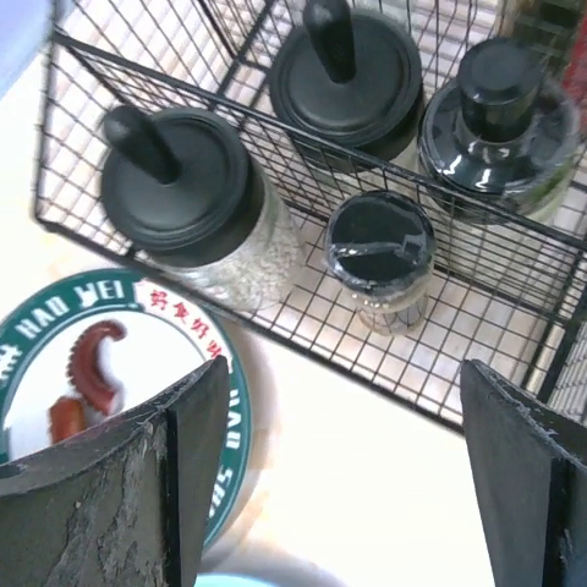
- Is the basket at [574, 243] left or right of the gripper, and by how much?
1) 7.4 centimeters left
2) 7.4 centimeters right
- 2) 7.4 centimeters right
- how much to nudge the hand left or right for the small black-capped jar at [378, 252]
- 1.1 centimeters right
